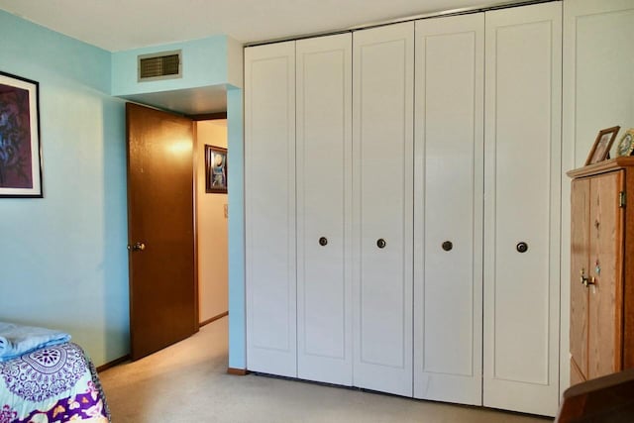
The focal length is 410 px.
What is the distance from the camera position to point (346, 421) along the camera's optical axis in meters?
2.35

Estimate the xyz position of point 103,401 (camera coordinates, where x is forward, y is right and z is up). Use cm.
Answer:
(188, -98, -87)

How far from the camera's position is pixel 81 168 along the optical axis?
115 inches

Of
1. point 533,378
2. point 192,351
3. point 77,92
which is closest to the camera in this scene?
point 533,378

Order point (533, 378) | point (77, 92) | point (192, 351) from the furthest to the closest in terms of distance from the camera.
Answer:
point (192, 351)
point (77, 92)
point (533, 378)

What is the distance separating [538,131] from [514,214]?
1.60 ft

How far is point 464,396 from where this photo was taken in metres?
2.50

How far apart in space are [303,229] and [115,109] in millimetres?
1778

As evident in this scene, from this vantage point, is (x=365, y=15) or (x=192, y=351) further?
(x=192, y=351)

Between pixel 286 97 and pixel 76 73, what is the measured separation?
1.49 meters

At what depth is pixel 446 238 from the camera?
8.22 ft

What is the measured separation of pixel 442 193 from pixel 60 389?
7.16ft

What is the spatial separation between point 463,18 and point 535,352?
2.00 meters

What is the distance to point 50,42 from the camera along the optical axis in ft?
8.84

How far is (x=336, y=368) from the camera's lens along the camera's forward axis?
2.79 meters

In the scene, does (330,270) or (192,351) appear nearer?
(330,270)

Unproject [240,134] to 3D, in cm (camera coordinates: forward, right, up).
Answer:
(297, -55, 56)

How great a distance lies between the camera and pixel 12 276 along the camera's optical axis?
2.49m

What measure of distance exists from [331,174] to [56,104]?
74.4 inches

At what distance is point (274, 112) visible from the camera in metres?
2.89

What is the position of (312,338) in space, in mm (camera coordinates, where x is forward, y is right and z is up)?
(2840, -31, -877)

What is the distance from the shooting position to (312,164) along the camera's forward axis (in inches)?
111
